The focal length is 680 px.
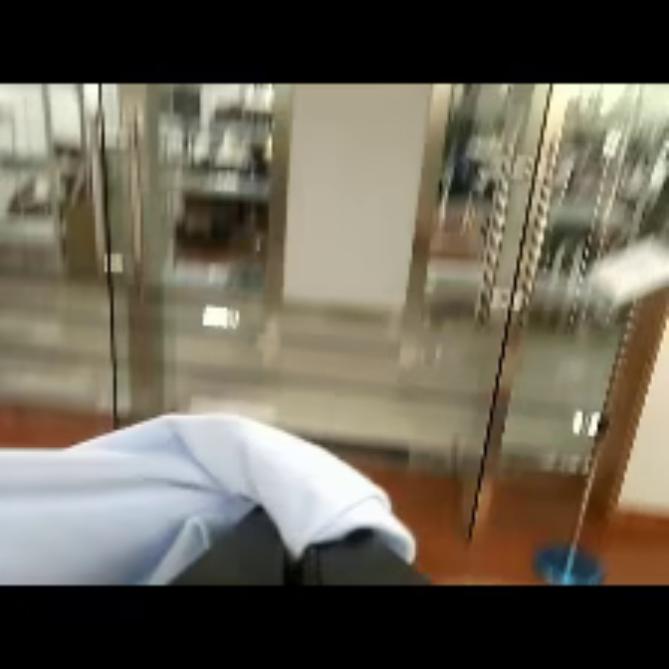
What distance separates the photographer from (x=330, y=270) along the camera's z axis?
219.7cm

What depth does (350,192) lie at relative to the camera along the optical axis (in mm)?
2087

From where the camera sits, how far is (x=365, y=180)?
2.066 meters

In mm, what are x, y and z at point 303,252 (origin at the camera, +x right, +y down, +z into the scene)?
(41, -383, 2186)

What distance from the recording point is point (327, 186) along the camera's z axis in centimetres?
209.0

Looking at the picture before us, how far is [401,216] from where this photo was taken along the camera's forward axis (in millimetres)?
2091

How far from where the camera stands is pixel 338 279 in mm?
2205

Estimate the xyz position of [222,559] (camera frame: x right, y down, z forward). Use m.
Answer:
(-0.014, 0.039, 0.142)

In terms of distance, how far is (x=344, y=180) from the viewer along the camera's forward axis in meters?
2.076

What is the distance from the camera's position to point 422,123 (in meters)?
1.979

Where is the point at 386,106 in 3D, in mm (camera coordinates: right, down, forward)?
(278, -768, 1977)

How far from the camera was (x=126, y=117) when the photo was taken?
6.896ft
